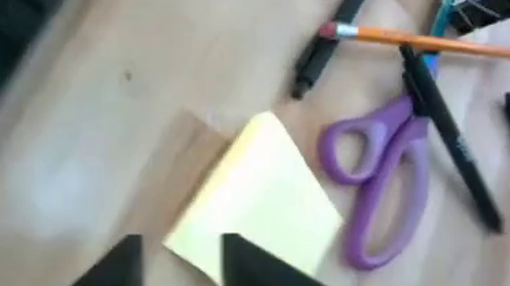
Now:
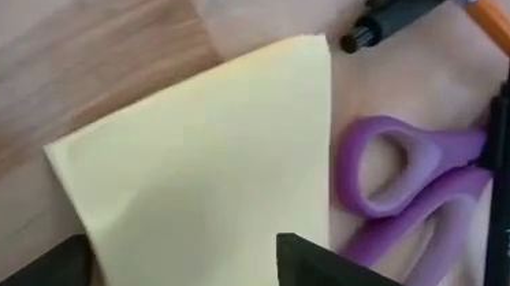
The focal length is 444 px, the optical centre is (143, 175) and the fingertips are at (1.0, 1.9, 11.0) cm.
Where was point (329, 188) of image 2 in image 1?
[320, 185]
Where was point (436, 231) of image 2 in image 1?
[411, 169]
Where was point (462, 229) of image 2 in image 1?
[425, 161]
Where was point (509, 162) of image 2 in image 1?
[434, 107]
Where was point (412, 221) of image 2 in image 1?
[386, 173]
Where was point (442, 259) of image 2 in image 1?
[420, 186]
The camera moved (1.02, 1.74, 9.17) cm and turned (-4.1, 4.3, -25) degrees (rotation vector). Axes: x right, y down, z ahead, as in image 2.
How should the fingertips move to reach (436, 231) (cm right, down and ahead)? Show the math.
Match in image 1: (411, 169)
Lens distortion: small
Corrected for the turn = (411, 169) rotated by (4.1, -4.3, 25) degrees = (352, 241)
Parallax in x = 352 − 436 = -84 px
Pixels from centre = 352 − 143 = 209 px
Depth = (focal length × move right − pixels from centre × move ahead) ÷ parallax = (444 × 1.02 − 209 × 9.17) ÷ (-84) = (452.88 − 1916.53) ÷ (-84) = -1463.65 ÷ (-84) = 17.4 cm
Right of the camera ≈ 11.6 cm
Down from the camera ≈ 2.2 cm
From the fingertips = (right, down, depth) − fingertips = (11.6, 2.2, 17.4) − (1.0, 1.9, 11.0) = (10.6, 0.3, 6.4) cm
Between the fingers? no
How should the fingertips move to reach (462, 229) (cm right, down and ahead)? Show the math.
Match in image 1: (425, 161)
Lens distortion: small
Corrected for the turn = (425, 161) rotated by (4.1, -4.3, 25) degrees = (367, 240)
Parallax in x = 367 − 462 = -95 px
Pixels from centre = 367 − 143 = 224 px
Depth = (focal length × move right − pixels from centre × move ahead) ÷ parallax = (444 × 1.02 − 224 × 9.17) ÷ (-95) = (452.88 − 2054.08) ÷ (-95) = -1601.2 ÷ (-95) = 16.9 cm
Right of the camera = (x − centre x) × depth ÷ focal length = (462 − 143) × 16.9 ÷ 444 = 12.1 cm
Down from the camera = (y − centre y) × depth ÷ focal length = (229 − 175) × 16.9 ÷ 444 = 2.1 cm
From the fingertips = (right, down, depth) − fingertips = (12.1, 2.1, 16.9) − (1.0, 1.9, 11.0) = (11.1, 0.2, 5.9) cm
Between the fingers? no
